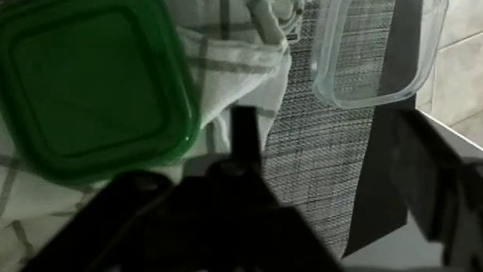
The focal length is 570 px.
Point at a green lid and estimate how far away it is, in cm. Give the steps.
Pixel: (90, 75)
Edges: (0, 111), (183, 49)
Size in pixels = √((183 − 0)² + (111 − 49)²) = 193 px
Actual size ≈ 7.9 cm
Depth = focal length × actual size / size in pixels = 570 × 7.9 / 193 = 23.3 cm
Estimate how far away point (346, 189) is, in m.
0.432
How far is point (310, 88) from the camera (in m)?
0.375
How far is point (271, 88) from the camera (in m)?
0.285
